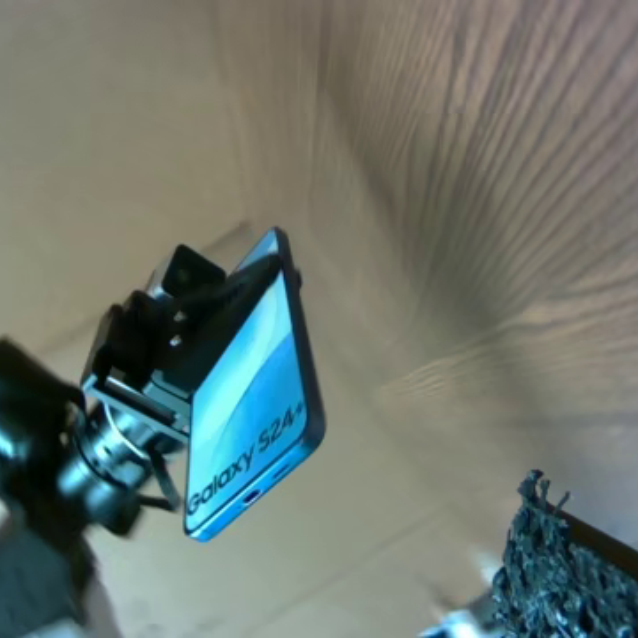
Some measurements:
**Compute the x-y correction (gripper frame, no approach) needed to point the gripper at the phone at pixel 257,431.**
right by 8 mm / down by 53 mm

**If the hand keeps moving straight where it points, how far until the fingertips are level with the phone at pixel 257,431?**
roughly 101 mm

